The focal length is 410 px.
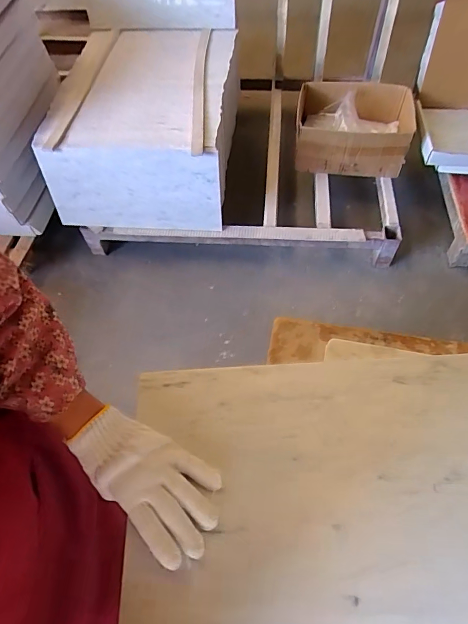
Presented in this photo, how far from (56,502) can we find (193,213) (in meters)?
1.19

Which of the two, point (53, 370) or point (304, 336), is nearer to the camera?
point (53, 370)

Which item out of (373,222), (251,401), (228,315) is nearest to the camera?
(251,401)

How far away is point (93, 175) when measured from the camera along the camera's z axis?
1.40m

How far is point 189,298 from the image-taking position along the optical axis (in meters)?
1.62

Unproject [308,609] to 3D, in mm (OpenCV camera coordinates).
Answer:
(69, 276, 377)

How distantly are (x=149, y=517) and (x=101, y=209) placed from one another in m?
1.30

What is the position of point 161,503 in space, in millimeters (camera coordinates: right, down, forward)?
(-73, 192, 408)

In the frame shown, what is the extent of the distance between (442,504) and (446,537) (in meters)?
0.03

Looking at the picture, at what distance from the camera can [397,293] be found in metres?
1.60

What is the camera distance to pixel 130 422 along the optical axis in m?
0.44

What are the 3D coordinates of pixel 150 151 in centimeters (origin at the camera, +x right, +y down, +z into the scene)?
(-27.4, -52.6, 133.3)

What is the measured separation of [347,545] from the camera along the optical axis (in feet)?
1.32

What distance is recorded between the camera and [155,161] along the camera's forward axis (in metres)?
1.35

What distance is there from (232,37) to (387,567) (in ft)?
6.11

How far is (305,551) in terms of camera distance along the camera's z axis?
402 mm

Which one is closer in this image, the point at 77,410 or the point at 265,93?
the point at 77,410

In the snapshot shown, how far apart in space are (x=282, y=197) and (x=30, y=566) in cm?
164.7

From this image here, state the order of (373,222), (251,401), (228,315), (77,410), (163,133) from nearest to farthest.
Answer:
1. (77,410)
2. (251,401)
3. (163,133)
4. (228,315)
5. (373,222)

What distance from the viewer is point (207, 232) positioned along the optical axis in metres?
1.52

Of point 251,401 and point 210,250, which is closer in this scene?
point 251,401

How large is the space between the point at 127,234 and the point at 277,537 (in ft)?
4.43

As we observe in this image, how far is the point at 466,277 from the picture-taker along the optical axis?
1570mm
